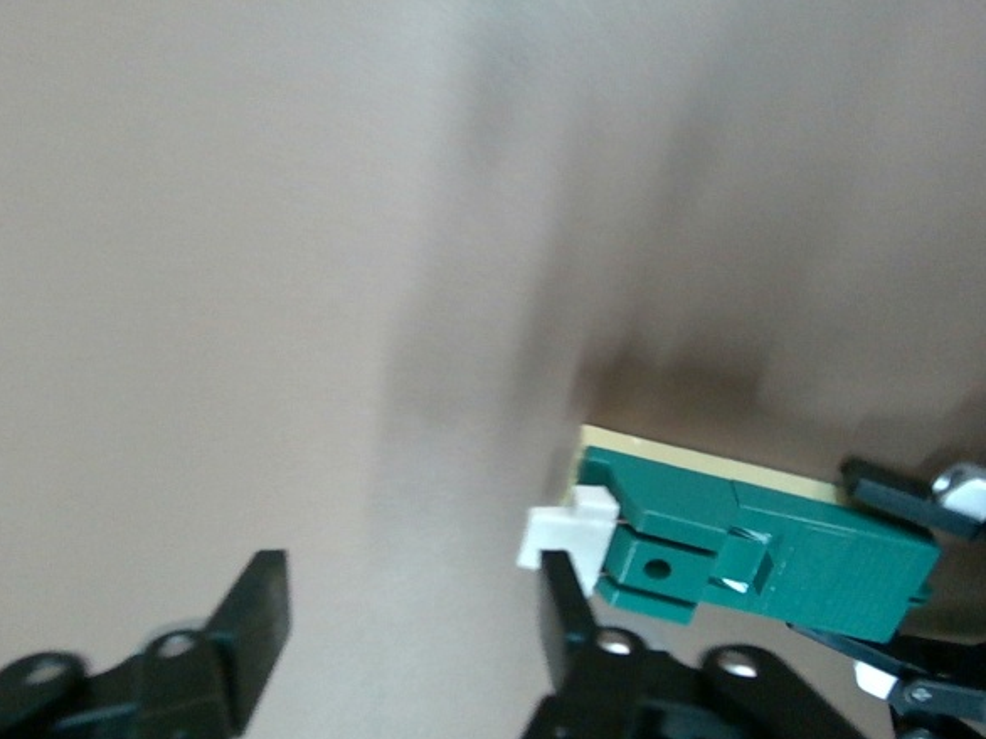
L/R of the switch at (786, 569) w.r.t. gripper ... Right
